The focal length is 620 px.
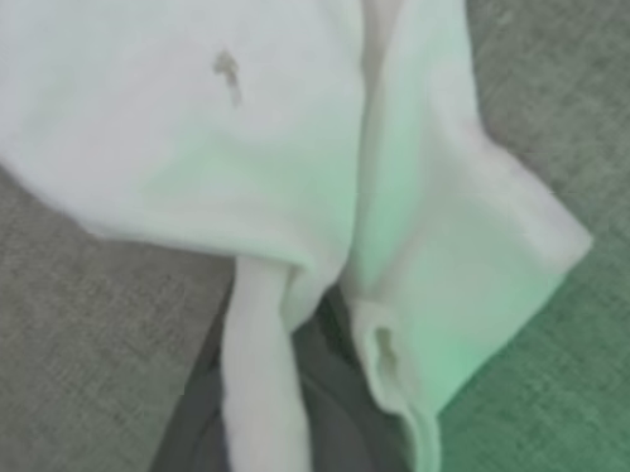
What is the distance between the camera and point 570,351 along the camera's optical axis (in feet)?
0.311

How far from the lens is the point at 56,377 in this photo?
0.362 ft

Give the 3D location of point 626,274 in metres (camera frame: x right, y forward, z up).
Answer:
(0.043, 0.091, -0.005)

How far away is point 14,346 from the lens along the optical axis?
0.111 metres

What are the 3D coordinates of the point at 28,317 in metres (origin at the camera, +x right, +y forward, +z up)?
(-0.051, 0.109, -0.015)

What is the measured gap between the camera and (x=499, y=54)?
0.088 meters

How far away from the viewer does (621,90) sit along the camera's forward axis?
0.085 meters

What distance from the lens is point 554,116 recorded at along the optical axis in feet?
0.288

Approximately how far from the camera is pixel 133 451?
110 mm

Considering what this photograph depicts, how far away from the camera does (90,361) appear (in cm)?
10.9

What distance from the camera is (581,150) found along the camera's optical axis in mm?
88

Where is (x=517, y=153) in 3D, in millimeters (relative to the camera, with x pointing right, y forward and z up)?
(28, 90, 12)

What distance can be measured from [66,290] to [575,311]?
81mm
